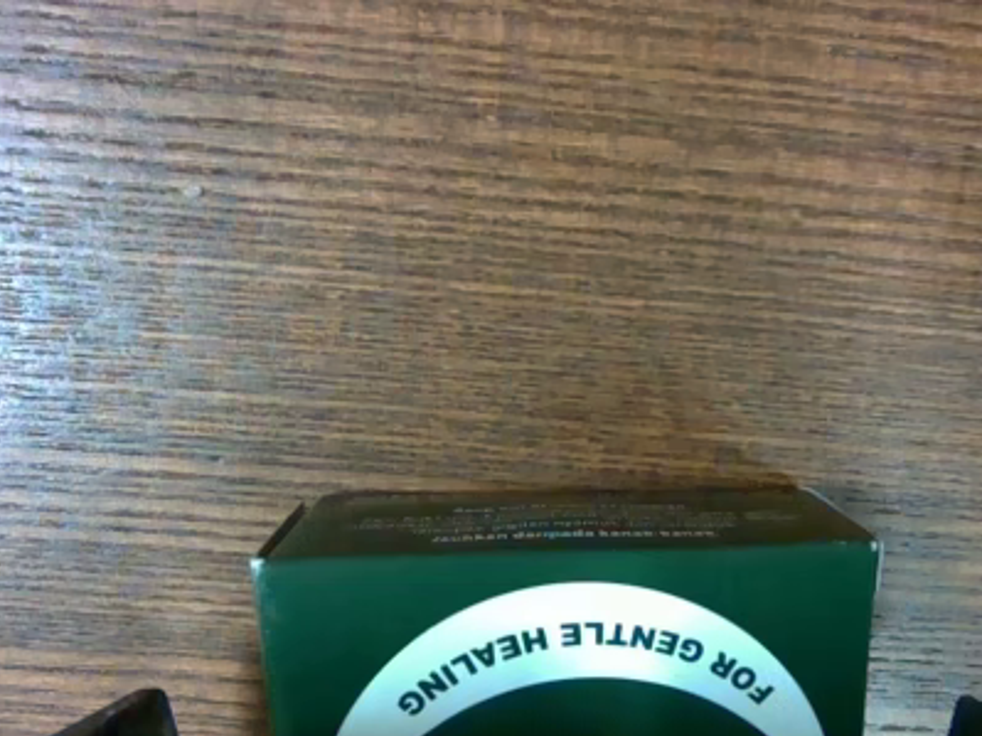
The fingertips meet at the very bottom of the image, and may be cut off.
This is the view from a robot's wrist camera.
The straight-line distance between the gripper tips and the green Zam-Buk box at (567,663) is 2 centimetres.
